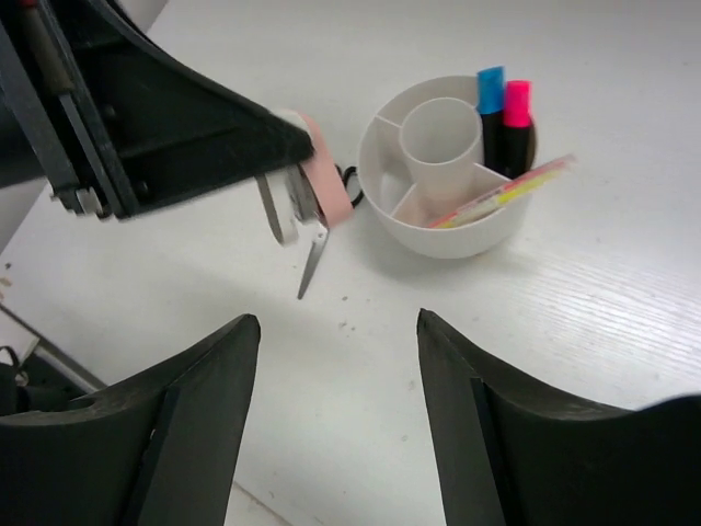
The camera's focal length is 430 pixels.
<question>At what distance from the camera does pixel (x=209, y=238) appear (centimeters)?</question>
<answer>52.0 centimeters</answer>
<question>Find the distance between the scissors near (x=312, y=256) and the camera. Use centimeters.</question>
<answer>46.7 centimeters</answer>
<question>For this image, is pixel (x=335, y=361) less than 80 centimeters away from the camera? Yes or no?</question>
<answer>yes</answer>
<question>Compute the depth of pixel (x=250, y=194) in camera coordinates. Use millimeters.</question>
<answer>523 millimeters</answer>
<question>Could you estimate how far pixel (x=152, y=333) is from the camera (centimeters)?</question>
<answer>50.1 centimeters</answer>
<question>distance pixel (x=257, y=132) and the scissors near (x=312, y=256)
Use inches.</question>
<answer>11.3 inches</answer>
